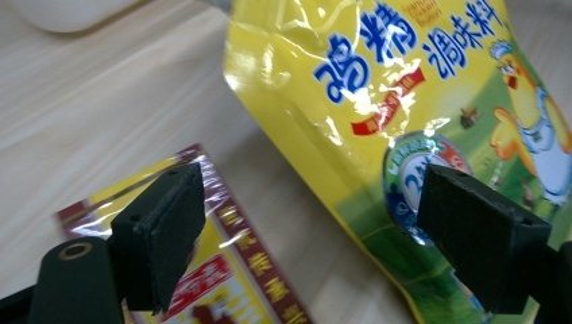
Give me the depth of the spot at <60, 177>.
0.135 meters
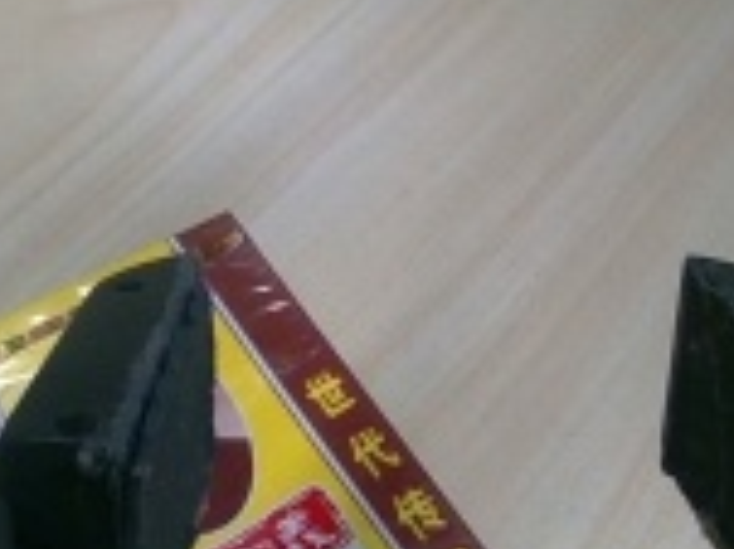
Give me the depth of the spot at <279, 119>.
0.212 meters
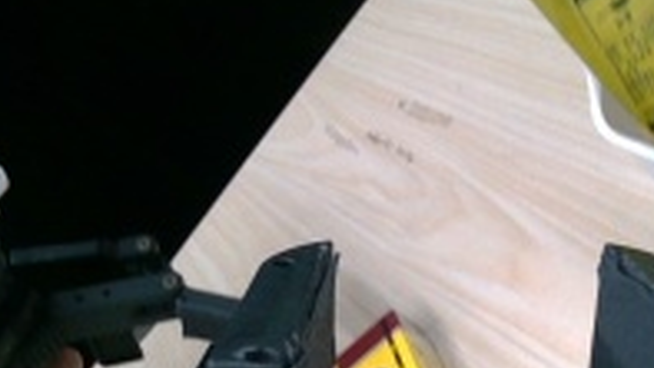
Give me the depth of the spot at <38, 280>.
0.285 meters
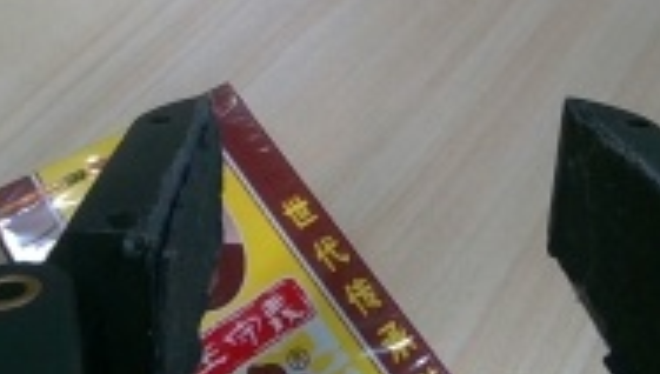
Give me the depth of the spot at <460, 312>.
0.185 meters
